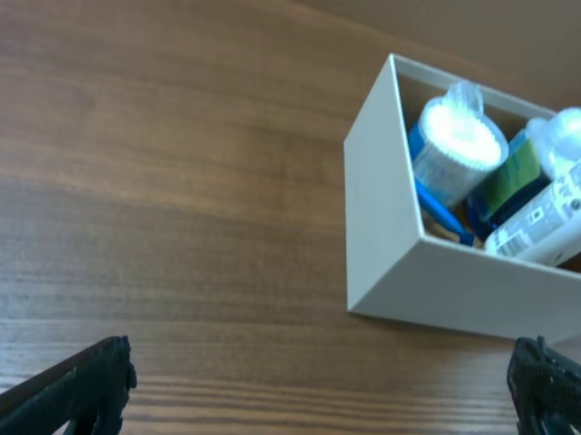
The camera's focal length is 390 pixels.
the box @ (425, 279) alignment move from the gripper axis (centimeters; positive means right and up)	(6.3, -6.8)
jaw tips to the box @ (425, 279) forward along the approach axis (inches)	5.1
